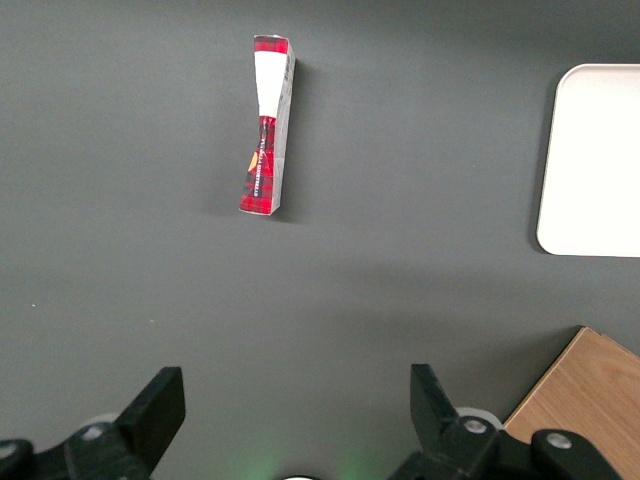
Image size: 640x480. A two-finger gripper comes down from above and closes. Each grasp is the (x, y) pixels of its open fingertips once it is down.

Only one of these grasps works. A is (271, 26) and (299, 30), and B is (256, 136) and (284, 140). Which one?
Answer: B

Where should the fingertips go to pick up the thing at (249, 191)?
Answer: [[255, 128], [287, 132]]

